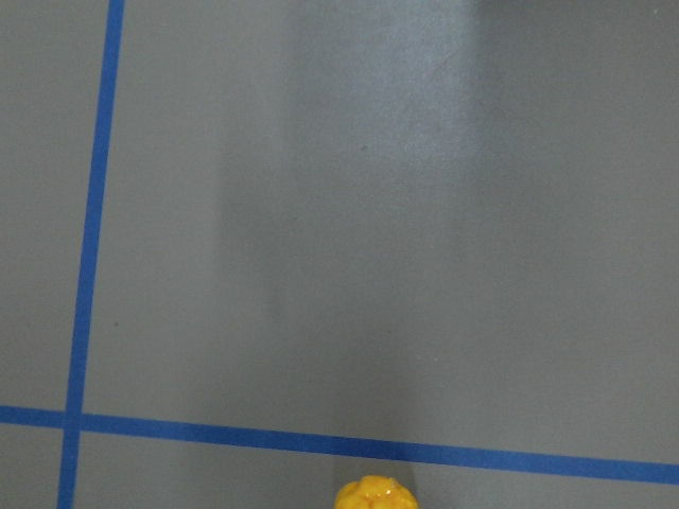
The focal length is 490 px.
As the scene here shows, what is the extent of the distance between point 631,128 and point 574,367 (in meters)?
0.13

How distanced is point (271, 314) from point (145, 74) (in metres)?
0.16

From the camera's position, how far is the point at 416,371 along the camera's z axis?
0.27 metres

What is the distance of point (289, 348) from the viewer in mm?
272

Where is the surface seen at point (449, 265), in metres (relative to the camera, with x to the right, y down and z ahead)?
(0.060, 0.007, 0.268)

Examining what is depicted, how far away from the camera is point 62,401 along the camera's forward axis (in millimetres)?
282

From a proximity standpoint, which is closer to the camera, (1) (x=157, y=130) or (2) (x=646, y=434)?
(2) (x=646, y=434)

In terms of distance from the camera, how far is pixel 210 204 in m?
0.28

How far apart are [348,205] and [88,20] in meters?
0.20

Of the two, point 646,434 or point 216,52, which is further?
point 216,52

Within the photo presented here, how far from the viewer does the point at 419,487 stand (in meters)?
0.26

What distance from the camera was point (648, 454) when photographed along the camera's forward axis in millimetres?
252

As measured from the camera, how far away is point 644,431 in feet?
0.83

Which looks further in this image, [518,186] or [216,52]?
[216,52]

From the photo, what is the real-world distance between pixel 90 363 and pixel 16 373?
4.6 centimetres

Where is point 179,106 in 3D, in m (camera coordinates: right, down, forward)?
(-0.094, -0.086, 0.288)

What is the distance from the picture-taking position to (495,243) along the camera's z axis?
26.6 centimetres

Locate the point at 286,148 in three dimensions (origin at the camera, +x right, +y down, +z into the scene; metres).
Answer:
(-0.030, -0.060, 0.280)

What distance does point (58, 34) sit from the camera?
29.8 centimetres

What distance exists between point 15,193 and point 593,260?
334mm

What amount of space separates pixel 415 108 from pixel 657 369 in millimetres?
189
